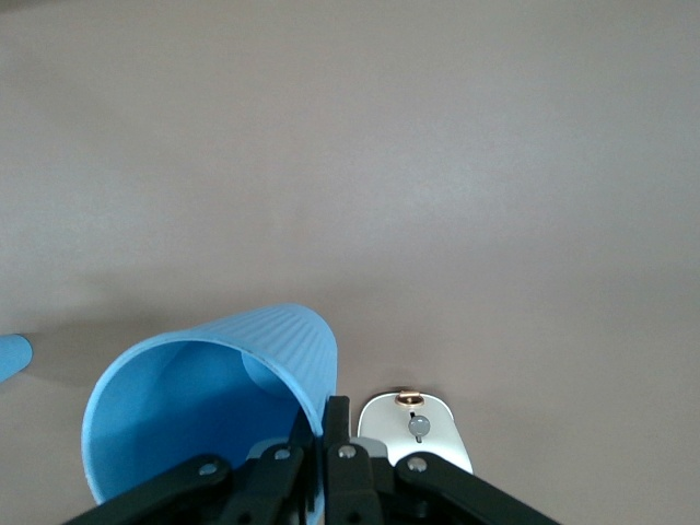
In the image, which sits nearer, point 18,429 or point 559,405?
point 559,405

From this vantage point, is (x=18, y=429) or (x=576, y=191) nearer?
(x=576, y=191)

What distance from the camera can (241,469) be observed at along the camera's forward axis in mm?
119

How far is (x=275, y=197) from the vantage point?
60.2 centimetres

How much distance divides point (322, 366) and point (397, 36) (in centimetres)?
53.8

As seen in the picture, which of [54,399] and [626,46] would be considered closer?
[626,46]

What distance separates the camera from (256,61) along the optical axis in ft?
1.92

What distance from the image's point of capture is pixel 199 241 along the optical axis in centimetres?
61.3

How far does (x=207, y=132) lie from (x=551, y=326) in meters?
0.56

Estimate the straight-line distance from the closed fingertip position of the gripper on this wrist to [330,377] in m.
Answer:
0.02

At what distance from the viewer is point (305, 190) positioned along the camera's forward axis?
599 mm

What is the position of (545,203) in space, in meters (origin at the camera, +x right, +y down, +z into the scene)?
(0.267, -0.084, 0.585)

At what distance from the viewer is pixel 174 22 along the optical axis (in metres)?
0.58

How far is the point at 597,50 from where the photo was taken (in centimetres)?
56.2

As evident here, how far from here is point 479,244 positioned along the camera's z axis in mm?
595

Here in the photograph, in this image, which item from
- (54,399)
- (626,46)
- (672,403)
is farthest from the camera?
(54,399)

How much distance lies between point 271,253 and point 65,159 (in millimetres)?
332

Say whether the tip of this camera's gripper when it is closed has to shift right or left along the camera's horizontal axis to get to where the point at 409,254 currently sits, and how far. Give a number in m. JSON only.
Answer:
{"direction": "right", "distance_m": 0.091}

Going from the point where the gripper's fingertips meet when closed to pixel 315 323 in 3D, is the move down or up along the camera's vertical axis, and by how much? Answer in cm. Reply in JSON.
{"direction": "up", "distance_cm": 2.8}

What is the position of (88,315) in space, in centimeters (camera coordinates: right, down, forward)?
(-39.8, 7.7, 63.1)

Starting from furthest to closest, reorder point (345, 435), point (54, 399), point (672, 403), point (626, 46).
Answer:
point (54, 399) → point (672, 403) → point (626, 46) → point (345, 435)

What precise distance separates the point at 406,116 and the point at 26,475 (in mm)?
799

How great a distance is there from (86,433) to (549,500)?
0.69 meters

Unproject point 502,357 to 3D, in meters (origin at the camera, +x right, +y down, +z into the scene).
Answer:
(0.216, 0.134, 0.609)

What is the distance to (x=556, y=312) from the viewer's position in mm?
599

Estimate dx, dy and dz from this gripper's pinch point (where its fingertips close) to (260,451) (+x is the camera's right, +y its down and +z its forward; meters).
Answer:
(-0.018, -0.002, -0.033)

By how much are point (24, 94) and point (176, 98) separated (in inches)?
8.77
